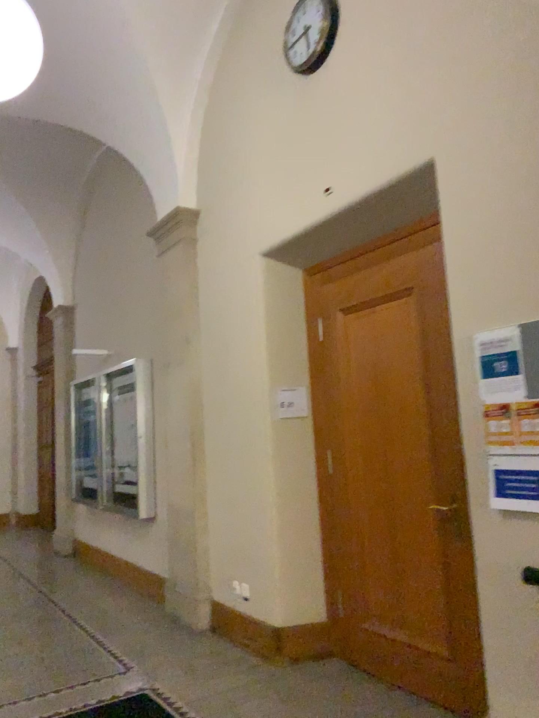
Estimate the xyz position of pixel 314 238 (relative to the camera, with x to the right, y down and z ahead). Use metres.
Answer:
(0.29, -0.70, 3.74)

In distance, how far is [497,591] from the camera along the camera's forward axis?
7.97 feet

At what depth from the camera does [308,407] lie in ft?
13.3

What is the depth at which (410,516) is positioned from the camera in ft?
10.8

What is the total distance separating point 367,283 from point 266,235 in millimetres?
814

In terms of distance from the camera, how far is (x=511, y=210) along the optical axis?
242 cm

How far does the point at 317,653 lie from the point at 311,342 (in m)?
1.99

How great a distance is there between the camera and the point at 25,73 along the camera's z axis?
103 inches

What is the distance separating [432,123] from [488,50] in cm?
37

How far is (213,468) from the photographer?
455 cm

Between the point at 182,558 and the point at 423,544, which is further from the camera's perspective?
the point at 182,558

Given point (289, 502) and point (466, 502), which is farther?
point (289, 502)

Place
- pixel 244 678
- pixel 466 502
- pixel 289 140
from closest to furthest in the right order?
1. pixel 466 502
2. pixel 244 678
3. pixel 289 140

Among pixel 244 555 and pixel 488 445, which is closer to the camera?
pixel 488 445

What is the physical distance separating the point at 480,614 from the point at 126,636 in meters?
2.80

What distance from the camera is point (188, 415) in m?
4.87

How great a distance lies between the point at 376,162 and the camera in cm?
312

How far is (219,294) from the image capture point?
4582 millimetres

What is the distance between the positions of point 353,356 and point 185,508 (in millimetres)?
2030

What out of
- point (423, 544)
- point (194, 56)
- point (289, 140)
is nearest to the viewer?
point (423, 544)

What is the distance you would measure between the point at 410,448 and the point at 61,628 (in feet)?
9.98

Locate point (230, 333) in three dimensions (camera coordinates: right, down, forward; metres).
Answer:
(-0.28, -0.13, 4.41)

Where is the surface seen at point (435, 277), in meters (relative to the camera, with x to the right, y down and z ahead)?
(0.89, -0.39, 3.18)
